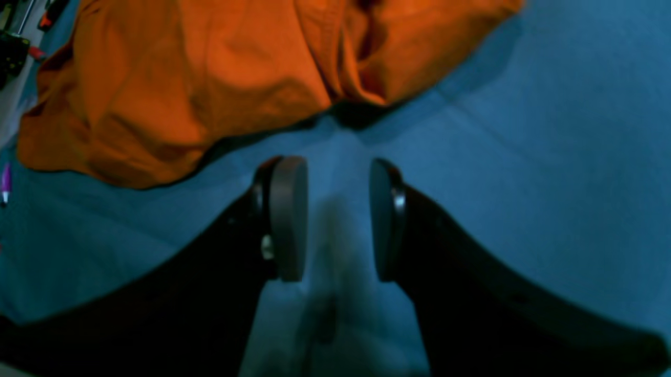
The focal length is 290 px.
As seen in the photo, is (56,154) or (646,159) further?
(56,154)

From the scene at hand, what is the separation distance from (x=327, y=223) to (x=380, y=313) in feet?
0.17

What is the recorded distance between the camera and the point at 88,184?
0.29m

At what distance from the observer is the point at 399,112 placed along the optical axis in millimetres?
151

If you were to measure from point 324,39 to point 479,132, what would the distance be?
0.09 meters

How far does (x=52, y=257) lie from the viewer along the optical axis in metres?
0.30

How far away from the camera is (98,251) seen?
0.26m

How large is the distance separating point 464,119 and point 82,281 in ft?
1.15

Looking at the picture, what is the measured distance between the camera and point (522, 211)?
0.12 m

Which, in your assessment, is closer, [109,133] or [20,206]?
[109,133]

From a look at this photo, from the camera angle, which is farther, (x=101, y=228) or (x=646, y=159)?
(x=101, y=228)

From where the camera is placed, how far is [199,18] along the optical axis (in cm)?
15.9

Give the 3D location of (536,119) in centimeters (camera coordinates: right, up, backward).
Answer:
(8.6, 3.0, -12.3)

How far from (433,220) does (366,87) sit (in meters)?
0.09

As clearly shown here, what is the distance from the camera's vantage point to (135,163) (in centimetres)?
21.9

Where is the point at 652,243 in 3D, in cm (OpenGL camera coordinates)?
(11.4, -2.0, -10.1)

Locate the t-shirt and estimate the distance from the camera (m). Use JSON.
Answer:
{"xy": [236, 68], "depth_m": 0.154}

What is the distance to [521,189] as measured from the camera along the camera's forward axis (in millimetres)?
122
